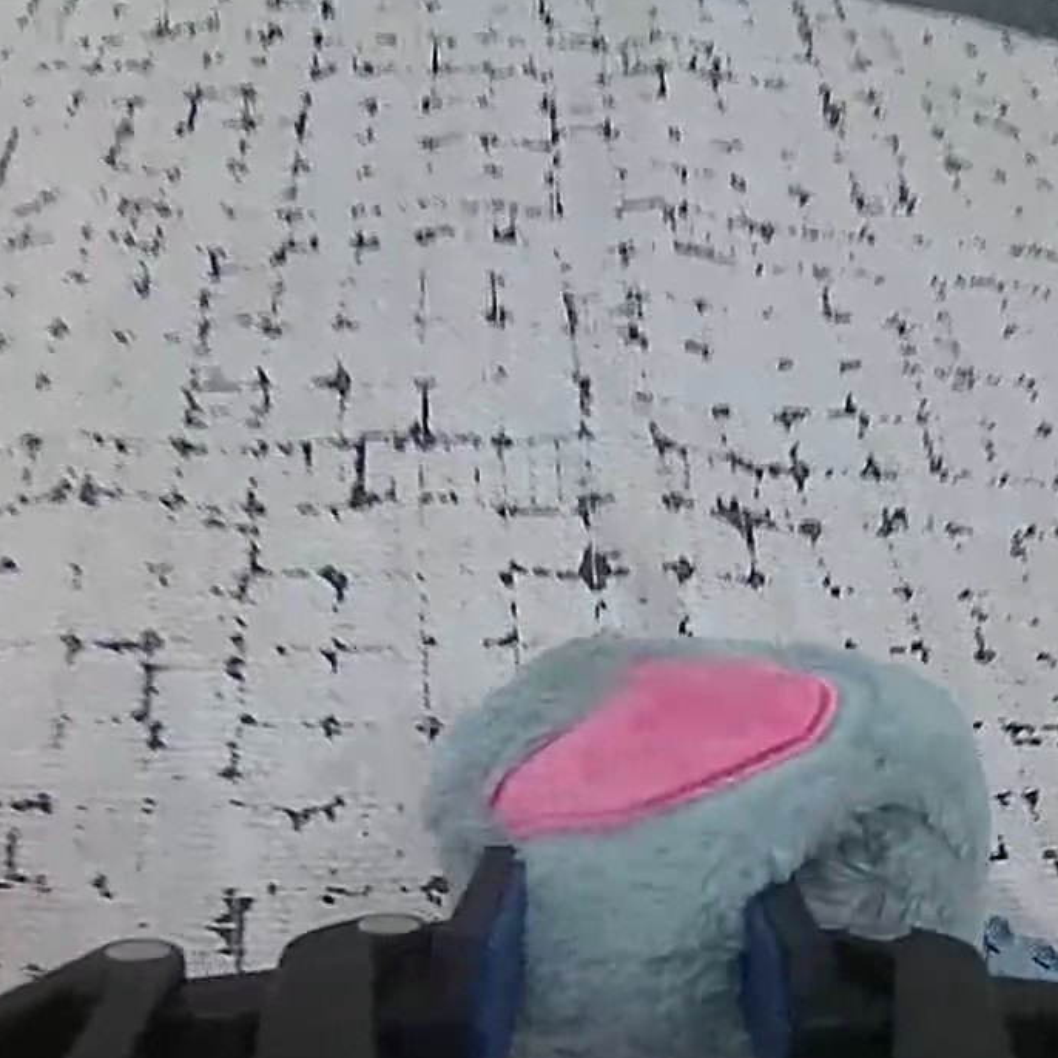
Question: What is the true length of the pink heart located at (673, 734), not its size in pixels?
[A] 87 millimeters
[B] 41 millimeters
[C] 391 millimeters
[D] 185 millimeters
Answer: [B] 41 millimeters

